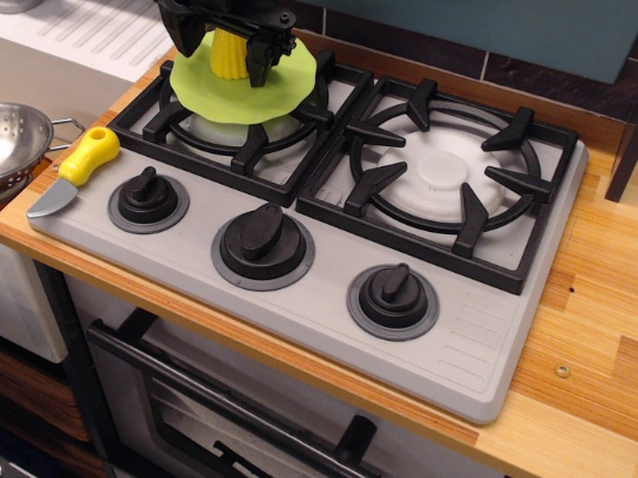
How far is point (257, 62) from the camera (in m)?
0.488
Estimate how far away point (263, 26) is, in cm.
45.9
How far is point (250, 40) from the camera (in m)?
0.470
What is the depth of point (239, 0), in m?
0.464
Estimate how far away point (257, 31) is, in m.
0.470
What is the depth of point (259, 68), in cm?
49.7
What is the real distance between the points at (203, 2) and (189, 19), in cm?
5.8
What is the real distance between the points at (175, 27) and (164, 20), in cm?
0.9
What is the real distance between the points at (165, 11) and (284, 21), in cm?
8.4
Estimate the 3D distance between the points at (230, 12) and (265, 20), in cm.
2.4
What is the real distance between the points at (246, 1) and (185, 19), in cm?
6.2
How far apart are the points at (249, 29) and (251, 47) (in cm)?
1.3
